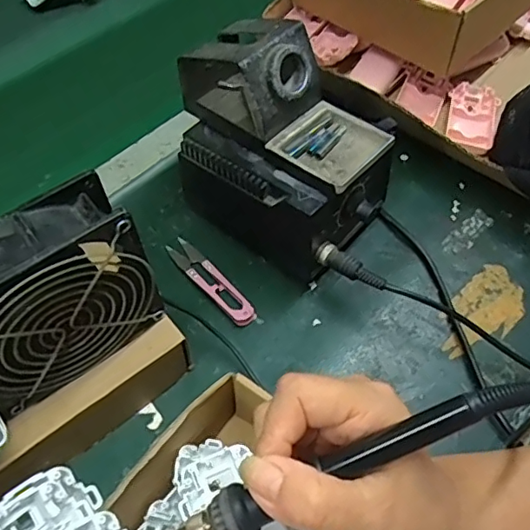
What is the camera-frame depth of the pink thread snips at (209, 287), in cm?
46.2
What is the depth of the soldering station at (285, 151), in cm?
44.5
